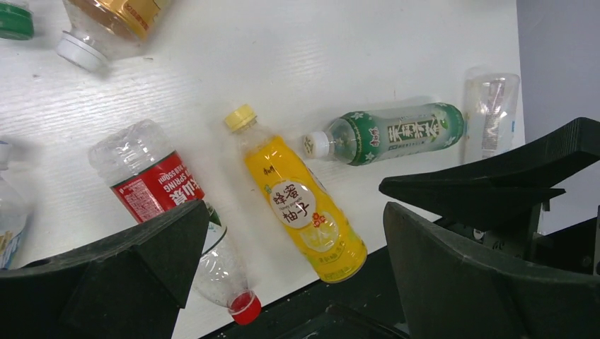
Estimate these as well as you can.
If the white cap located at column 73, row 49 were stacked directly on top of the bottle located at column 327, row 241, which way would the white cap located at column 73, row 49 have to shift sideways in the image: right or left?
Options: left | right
right
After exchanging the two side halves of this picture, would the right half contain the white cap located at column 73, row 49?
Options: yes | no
yes
